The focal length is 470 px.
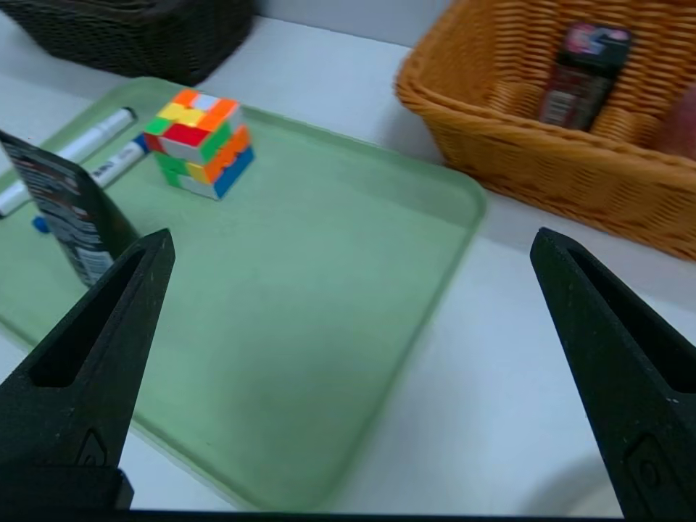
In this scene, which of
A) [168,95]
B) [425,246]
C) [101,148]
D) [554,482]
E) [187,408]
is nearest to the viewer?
[554,482]

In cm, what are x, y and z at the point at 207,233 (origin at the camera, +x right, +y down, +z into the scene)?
(-10.8, -2.1, 35.7)

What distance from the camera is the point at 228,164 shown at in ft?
1.22

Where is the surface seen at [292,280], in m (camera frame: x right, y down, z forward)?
(-0.039, 0.013, 0.327)

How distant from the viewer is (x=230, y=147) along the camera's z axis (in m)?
0.37

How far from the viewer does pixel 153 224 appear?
0.36m

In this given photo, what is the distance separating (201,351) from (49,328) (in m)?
0.11

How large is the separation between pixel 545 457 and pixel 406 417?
0.07 metres

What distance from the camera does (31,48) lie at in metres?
0.54

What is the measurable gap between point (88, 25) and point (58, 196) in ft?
0.91

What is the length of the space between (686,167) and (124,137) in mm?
424

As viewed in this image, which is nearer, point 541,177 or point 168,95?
point 541,177

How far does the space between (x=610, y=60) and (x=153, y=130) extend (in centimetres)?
31.0

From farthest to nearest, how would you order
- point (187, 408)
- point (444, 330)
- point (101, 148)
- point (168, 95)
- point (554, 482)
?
point (168, 95) → point (101, 148) → point (444, 330) → point (187, 408) → point (554, 482)

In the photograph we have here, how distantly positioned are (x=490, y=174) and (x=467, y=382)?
0.521 feet

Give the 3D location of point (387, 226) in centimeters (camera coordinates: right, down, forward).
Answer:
(2.8, -2.5, 35.6)

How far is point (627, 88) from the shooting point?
1.297ft

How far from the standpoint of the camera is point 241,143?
37.8 cm

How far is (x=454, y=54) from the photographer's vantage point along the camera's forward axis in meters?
0.37

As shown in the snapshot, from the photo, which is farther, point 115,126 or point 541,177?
point 115,126

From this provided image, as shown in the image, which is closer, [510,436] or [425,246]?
[510,436]

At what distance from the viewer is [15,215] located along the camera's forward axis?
369mm

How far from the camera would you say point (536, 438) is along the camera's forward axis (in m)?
0.26
